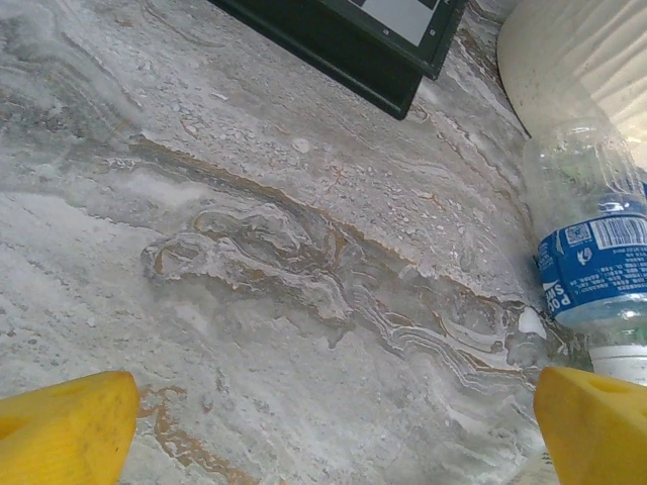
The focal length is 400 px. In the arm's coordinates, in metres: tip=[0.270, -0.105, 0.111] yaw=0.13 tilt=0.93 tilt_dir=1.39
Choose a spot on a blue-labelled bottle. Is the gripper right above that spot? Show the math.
Blue-labelled bottle: at (587, 201)
Going straight down, the gripper lands at: (253, 405)
Gap right in the picture ≈ 0.182 m
Gap up in the picture ≈ 0.112 m
Picture right, in the arm's axes = (cos(yaw), sin(yaw)) = (cos(0.13), sin(0.13)) = (0.992, 0.130)
Picture up, in the arm's axes = (-sin(yaw), cos(yaw)) = (-0.130, 0.992)
Move = gap right × picture right + gap up × picture up = 0.182 × (0.992, 0.130) + 0.112 × (-0.130, 0.992) = (0.166, 0.135) m
New position = tip + move = (0.270, -0.105) + (0.166, 0.135) = (0.436, 0.030) m
Distance to move = √(0.166² + 0.135²) = 0.214 m
Lined up (within 0.02 m)? 0.214 ≥ 0.02, so no
